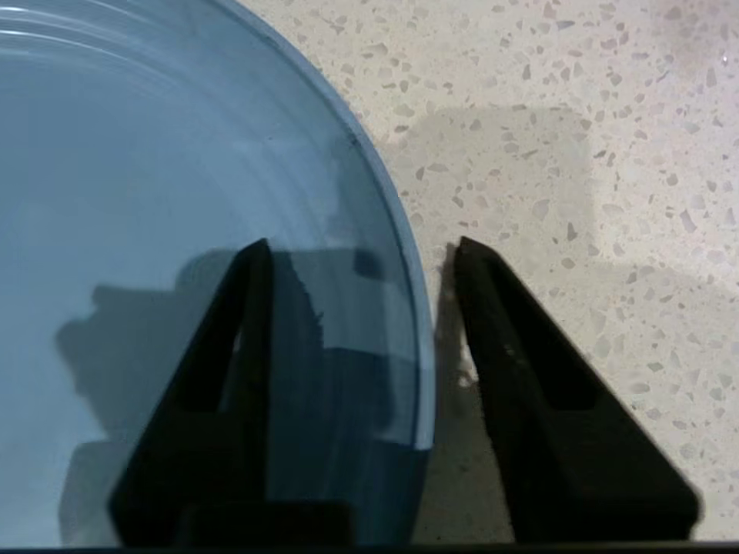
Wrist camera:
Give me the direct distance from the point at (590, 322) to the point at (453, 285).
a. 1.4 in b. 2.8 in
a

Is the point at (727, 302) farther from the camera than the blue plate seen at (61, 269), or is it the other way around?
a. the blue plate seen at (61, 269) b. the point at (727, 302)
b

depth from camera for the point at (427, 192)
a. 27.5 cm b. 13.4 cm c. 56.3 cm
b

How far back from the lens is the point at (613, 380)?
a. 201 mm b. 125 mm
b

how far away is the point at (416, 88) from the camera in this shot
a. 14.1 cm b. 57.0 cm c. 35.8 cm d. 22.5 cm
a

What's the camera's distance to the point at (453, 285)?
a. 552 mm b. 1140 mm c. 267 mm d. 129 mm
d

